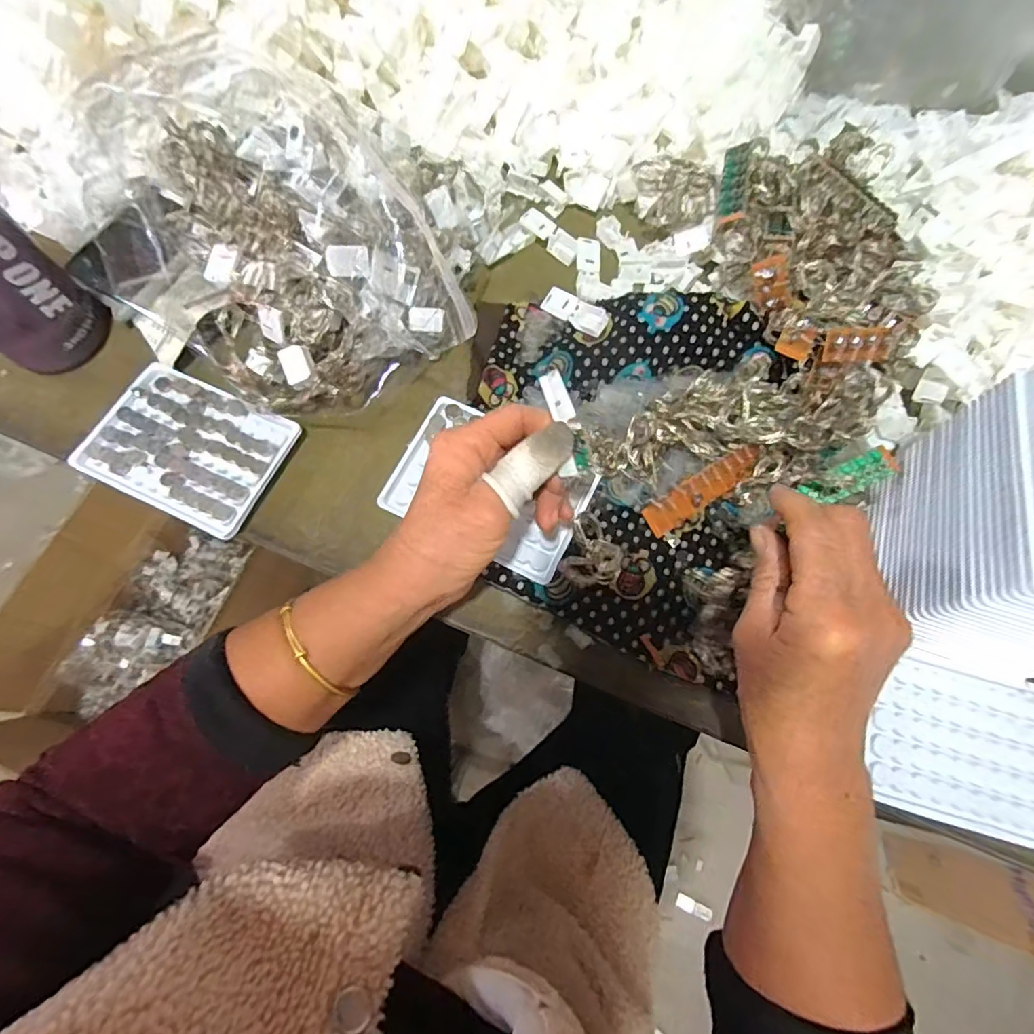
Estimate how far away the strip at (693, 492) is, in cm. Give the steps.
Endpoints: (648, 527), (759, 451)
Real span ≈ 9.3 cm
Span in pixels = √((759 − 648)² + (527 − 451)²) = 135 px
Focal length ≈ 540 px
Distance from the camera = focal length × real span / span in pixels = 540 × 9.3 / 135 = 37.2 cm
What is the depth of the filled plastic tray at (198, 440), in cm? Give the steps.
Endpoints: (106, 412), (266, 490)
Real span ≈ 12.6 cm
Span in pixels = √((266 − 106)² + (490 − 412)²) = 178 px
Distance from the camera = focal length × real span / span in pixels = 540 × 12.6 / 178 = 38.2 cm
